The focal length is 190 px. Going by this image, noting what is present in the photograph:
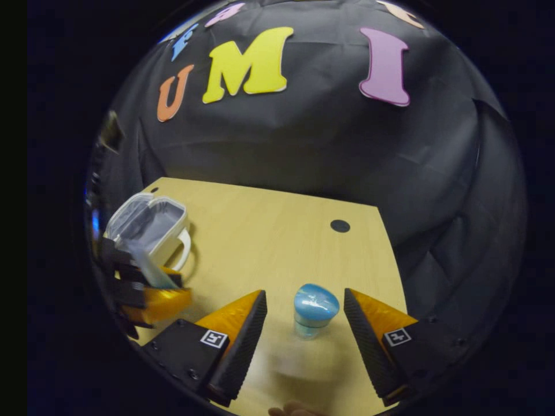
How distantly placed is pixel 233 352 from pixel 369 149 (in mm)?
649

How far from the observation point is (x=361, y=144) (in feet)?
1.777

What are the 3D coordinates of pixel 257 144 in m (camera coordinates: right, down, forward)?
(-0.075, -0.258, 0.642)

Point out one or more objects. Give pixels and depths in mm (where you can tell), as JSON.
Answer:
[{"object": "suitcase", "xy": [151, 222], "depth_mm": 454}, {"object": "wooden table", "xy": [281, 248], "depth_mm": 427}, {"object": "tube", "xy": [151, 268]}, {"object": "blue cap", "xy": [316, 305]}]

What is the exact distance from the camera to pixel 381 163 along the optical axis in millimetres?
552

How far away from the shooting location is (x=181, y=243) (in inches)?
16.96

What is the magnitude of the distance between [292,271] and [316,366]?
221 millimetres

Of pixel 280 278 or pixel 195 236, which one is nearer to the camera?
pixel 280 278

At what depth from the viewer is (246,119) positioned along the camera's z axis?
601 millimetres

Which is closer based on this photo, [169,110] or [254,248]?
[254,248]

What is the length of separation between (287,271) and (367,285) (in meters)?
0.166

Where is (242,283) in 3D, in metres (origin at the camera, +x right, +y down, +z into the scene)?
(-0.072, 0.165, 0.342)

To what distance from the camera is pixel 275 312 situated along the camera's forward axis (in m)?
0.280

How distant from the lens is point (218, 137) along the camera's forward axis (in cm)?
66.1

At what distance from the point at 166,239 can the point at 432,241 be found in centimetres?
98.0

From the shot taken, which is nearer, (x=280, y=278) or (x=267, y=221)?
(x=280, y=278)

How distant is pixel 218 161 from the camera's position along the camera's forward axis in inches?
28.33

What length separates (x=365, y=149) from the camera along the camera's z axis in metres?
0.546
